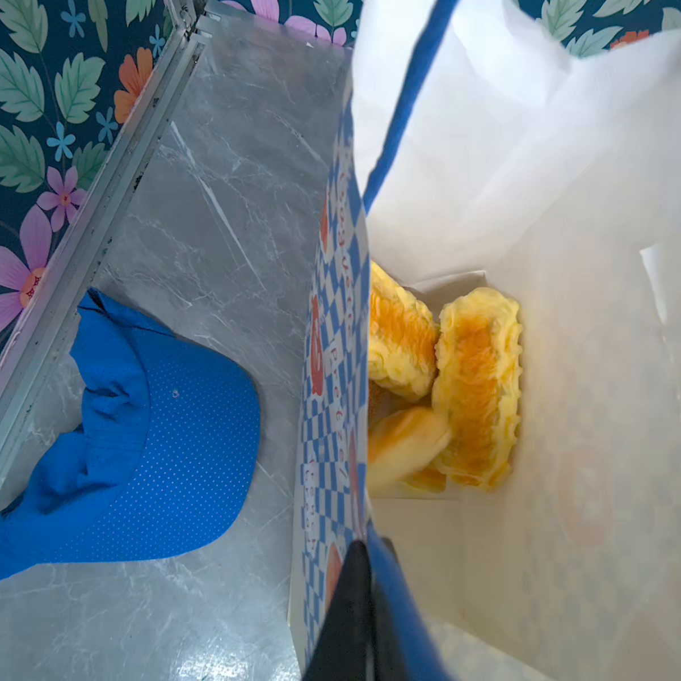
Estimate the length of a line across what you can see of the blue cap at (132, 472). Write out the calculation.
Actual span ≈ 14.5 cm
Edge pixels: (56, 441), (236, 516)
Span in pixels = √((236 - 56)² + (516 - 441)²) = 195 px
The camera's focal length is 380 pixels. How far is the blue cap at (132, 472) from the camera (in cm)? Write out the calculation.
Depth = focal length × actual span / span in pixels = 380 × 14.5 / 195 = 28.3 cm
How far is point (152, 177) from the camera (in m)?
0.396
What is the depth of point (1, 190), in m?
0.336
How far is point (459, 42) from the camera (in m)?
0.121
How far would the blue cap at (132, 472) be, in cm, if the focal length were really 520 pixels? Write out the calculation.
Depth = focal length × actual span / span in pixels = 520 × 14.5 / 195 = 38.7 cm
